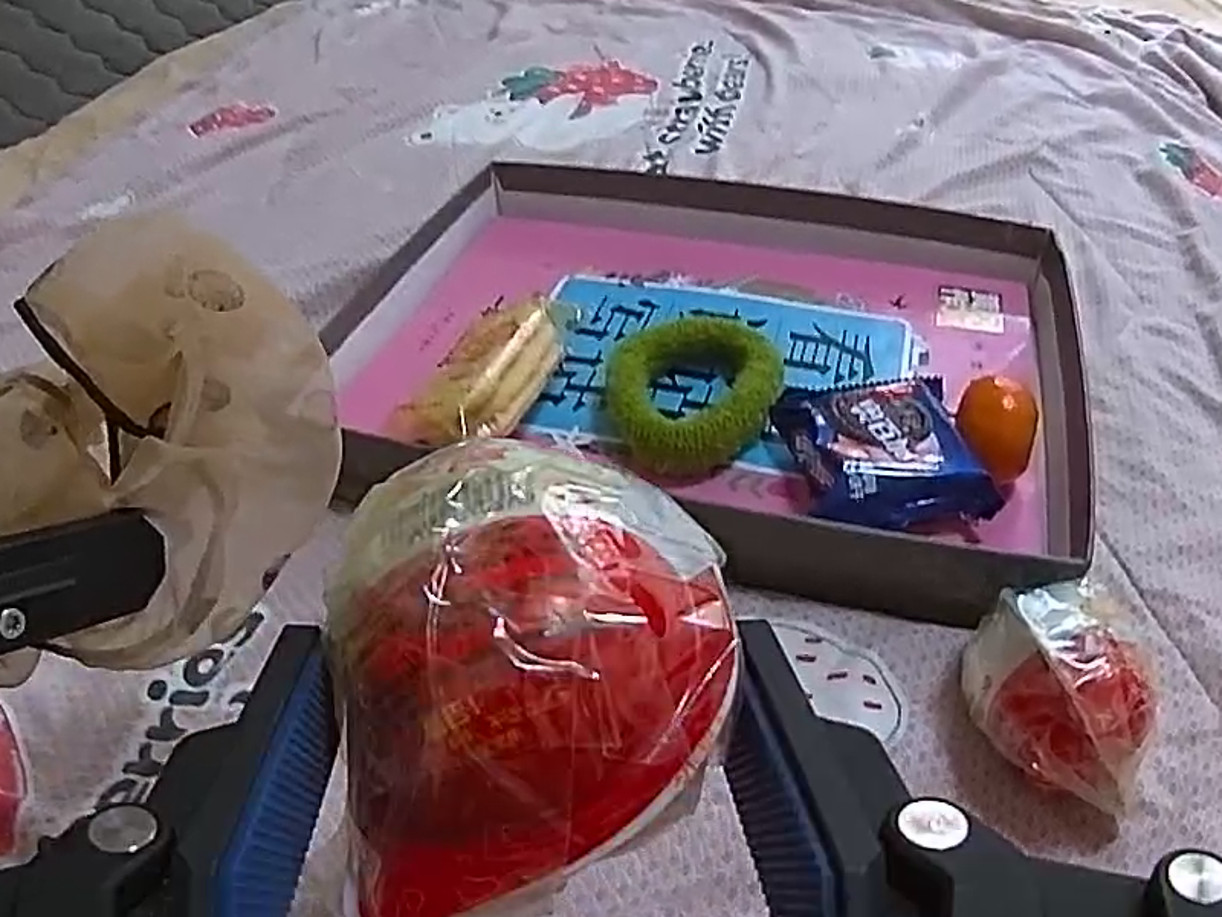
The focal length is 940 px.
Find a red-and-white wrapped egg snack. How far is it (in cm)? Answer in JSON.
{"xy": [526, 682], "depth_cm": 9.7}
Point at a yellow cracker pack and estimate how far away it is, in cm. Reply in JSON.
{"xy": [495, 361], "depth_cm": 34.3}
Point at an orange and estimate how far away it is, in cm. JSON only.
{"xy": [999, 422], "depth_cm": 29.3}
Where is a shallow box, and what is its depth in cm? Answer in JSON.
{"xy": [1076, 407], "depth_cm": 30.9}
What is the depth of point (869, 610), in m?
0.278
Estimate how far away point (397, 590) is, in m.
0.106
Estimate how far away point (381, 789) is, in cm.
10.0
